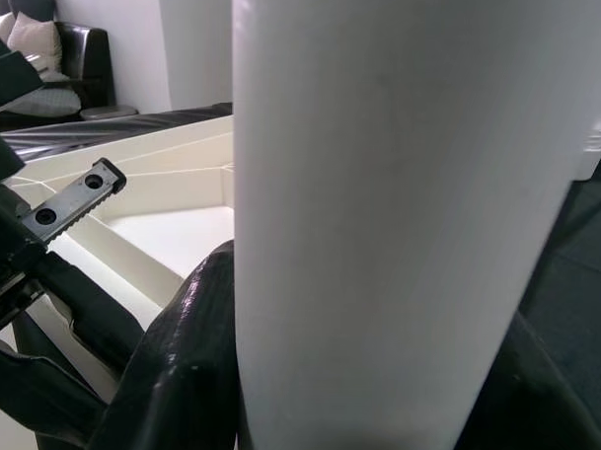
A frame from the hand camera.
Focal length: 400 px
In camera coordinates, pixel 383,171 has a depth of 0.052 m.
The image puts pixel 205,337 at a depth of 0.058 m.
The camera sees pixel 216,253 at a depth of 0.075 m.
